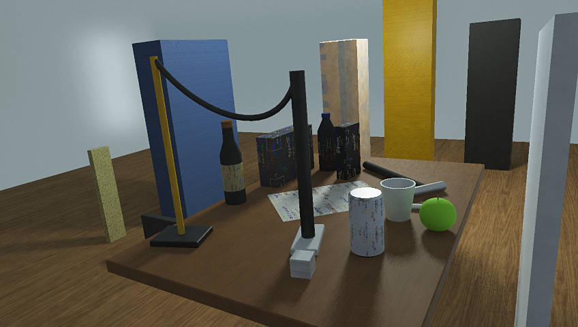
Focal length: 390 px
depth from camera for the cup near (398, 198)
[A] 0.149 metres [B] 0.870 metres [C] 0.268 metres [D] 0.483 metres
[B]
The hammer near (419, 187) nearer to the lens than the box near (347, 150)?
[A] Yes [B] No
[A]
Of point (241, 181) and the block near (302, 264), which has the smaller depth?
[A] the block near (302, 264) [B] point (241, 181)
[A]
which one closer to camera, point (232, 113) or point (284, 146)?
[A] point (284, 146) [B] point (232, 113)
[B]
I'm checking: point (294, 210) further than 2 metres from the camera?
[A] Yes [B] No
[B]
